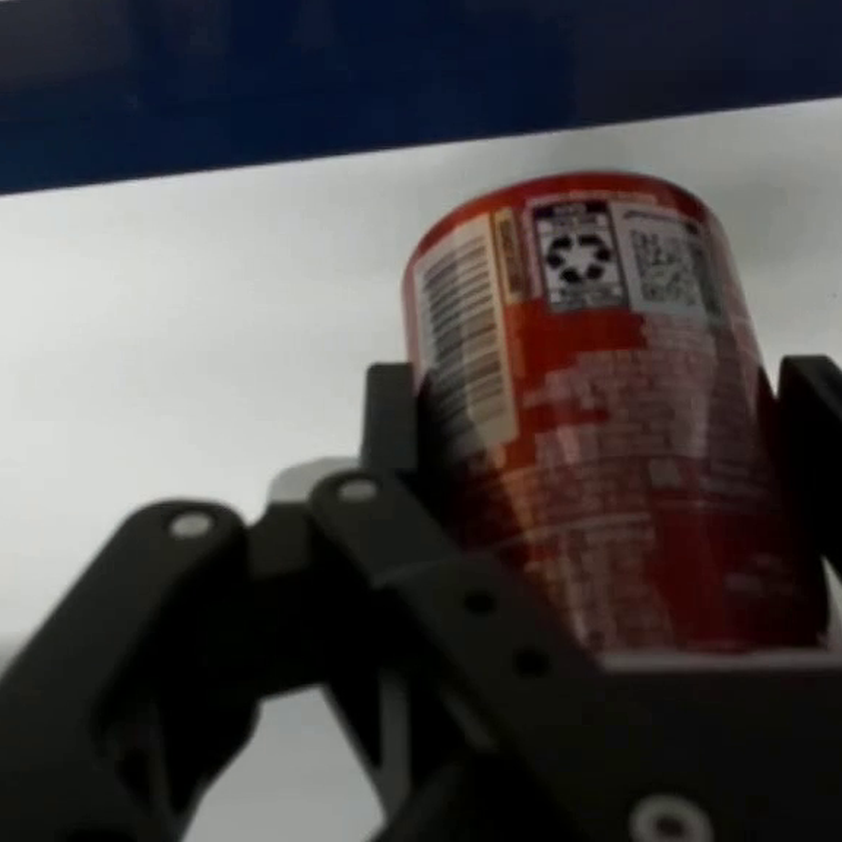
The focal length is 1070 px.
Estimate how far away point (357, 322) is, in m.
0.28
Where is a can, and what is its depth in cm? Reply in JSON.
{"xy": [585, 358], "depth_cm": 14.5}
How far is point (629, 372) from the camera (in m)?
0.14
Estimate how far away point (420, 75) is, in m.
0.25
